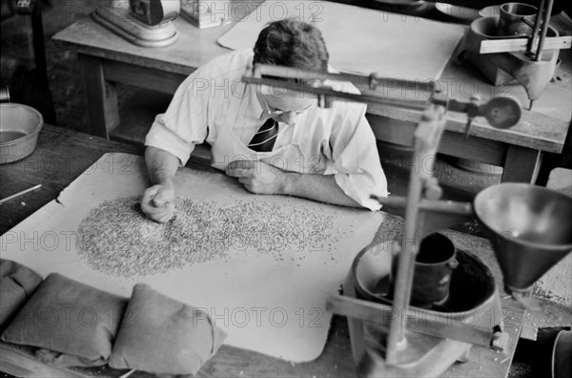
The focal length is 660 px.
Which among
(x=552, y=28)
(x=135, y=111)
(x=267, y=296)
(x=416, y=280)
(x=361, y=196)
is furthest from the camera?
(x=135, y=111)

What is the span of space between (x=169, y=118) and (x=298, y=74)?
116 cm

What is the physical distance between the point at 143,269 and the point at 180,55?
4.55ft

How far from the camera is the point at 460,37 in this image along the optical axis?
320 centimetres

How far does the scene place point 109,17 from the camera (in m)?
3.22

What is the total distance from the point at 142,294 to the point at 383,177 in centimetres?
104

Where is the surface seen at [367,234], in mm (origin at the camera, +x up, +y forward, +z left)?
(-142, 2074, -255)

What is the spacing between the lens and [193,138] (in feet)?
8.00

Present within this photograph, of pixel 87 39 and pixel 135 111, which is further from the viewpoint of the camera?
pixel 135 111

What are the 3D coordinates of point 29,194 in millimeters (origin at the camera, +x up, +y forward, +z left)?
(-18, 2213, 859)

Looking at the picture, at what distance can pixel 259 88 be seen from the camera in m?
2.21

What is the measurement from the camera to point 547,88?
2.85 metres

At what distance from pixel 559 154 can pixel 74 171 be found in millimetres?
2008

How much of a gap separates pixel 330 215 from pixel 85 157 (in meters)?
0.93

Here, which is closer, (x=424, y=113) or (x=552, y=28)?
(x=424, y=113)

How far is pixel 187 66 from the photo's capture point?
293cm

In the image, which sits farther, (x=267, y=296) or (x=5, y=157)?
(x=5, y=157)

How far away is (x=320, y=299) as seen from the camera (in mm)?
1813

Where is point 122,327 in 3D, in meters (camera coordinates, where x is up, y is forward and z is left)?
(-0.33, 1.58, 0.39)

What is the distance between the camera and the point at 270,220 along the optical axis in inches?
83.1

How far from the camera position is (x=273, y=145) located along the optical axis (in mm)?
2498

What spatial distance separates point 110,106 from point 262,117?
1217mm

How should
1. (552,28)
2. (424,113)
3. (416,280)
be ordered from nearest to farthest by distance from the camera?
(424,113), (416,280), (552,28)
